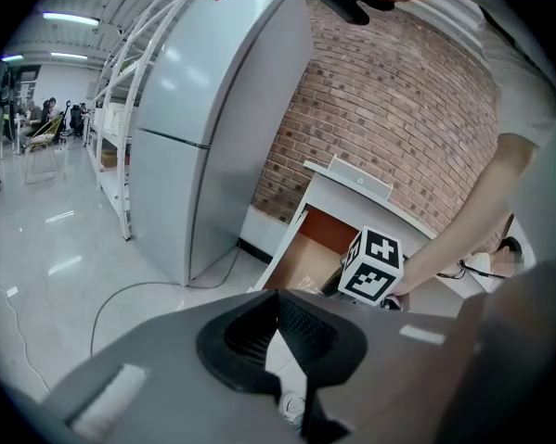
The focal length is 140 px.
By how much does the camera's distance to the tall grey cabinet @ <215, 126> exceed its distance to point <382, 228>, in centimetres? 4.8 cm
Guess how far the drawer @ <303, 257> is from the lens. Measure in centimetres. 41.1 cm
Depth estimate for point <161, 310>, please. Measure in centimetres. 48.0 cm
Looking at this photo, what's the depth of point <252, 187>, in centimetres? 87.0 cm
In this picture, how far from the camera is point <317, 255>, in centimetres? 43.1 cm
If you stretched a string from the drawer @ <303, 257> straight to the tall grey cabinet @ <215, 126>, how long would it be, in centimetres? 48.0 cm
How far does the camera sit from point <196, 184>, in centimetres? 40.5 cm
